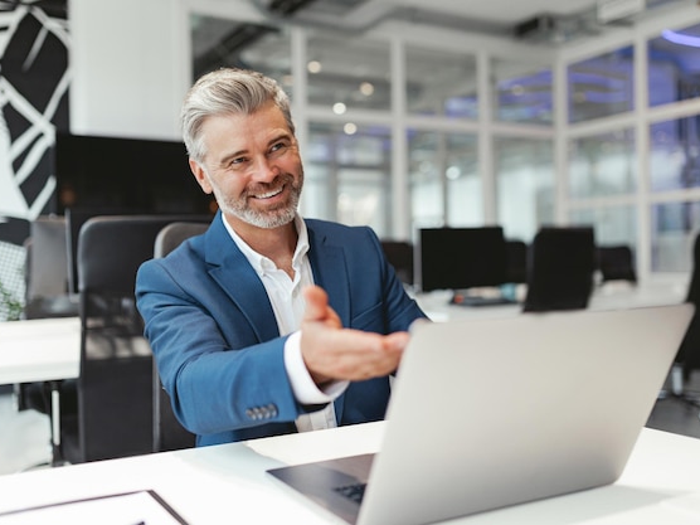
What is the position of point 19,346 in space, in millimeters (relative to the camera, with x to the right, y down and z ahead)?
(-1046, 267, 2217)

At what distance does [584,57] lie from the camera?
28.8 ft

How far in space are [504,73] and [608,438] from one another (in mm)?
8643

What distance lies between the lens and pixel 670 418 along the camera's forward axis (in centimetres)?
437

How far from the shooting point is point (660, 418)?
4.37m

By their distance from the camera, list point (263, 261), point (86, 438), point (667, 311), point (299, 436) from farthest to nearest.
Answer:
point (86, 438) > point (263, 261) > point (299, 436) > point (667, 311)

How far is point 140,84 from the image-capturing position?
254 inches

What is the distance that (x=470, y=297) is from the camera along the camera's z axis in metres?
4.40

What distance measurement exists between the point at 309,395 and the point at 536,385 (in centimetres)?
29

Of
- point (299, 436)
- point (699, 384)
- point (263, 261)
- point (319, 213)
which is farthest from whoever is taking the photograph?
point (319, 213)

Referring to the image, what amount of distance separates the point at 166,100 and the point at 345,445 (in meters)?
6.07

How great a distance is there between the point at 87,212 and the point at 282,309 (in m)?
1.47

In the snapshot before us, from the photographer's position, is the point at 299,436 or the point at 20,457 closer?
the point at 299,436

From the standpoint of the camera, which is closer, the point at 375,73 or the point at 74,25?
the point at 74,25

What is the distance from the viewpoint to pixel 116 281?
6.65 feet

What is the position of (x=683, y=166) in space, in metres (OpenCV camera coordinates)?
(3.69, -1.06, 7.70)

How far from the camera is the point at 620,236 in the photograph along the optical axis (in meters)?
8.48

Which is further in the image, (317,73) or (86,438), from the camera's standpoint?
(317,73)

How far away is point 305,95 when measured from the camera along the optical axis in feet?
24.4

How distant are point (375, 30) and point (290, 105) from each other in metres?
6.71

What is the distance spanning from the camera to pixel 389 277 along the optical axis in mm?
1609

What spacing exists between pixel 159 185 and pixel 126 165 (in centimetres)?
36

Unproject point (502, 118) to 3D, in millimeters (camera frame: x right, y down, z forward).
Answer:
(1952, -1831, 8892)
